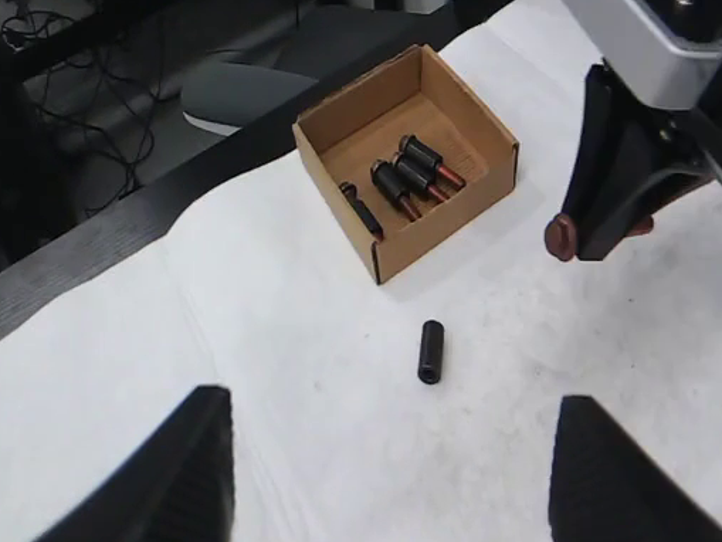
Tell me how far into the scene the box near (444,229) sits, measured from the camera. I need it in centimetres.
It's roughly 53.0 cm from the lens.
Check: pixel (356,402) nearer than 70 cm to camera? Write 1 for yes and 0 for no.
1
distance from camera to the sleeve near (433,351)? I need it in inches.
18.3 in.
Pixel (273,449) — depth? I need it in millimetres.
It's 461 mm away.
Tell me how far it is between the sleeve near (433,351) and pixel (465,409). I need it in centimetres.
They're about 4.2 cm apart.
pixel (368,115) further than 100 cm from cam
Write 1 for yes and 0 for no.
0
